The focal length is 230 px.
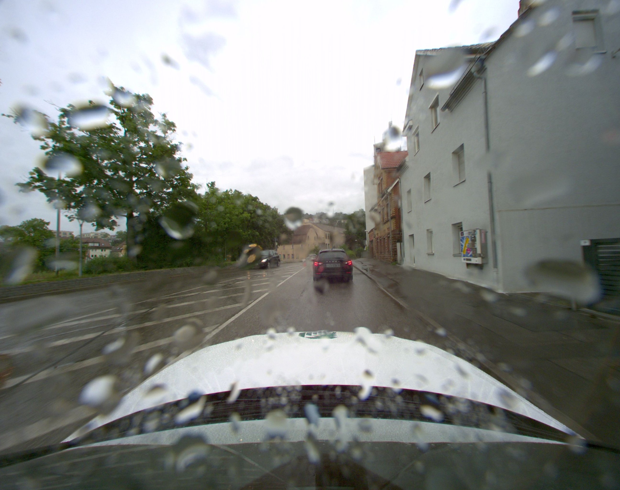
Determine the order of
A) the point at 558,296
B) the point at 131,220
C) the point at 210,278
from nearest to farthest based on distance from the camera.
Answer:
the point at 558,296 < the point at 210,278 < the point at 131,220

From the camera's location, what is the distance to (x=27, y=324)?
491 cm

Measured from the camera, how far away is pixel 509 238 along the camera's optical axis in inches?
250

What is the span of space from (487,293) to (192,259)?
53.8 ft

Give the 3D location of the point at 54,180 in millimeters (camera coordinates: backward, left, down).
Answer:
(-12714, 14240, -3382)

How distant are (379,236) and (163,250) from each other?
19138mm

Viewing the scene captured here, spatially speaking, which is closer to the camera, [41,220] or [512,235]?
[512,235]

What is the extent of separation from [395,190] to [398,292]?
13.2m

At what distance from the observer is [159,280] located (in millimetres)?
11961

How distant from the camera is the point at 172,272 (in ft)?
44.5

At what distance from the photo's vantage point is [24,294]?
4922 mm

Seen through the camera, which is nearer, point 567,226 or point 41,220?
point 567,226

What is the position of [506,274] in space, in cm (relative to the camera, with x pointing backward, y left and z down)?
(-627, -520, 82)

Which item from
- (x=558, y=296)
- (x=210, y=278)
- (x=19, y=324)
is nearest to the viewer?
(x=19, y=324)

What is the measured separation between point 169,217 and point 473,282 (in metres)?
16.8

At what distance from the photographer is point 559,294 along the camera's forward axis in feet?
18.4

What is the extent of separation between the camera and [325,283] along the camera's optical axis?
9.38m

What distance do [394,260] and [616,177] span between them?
12.7 meters

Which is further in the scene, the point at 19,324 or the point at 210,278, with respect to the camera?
the point at 210,278

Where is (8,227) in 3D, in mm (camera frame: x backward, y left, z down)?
(-48151, 63373, -3322)

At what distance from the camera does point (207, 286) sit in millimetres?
9534

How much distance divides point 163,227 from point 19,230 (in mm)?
62156

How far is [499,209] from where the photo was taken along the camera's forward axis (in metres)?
6.44
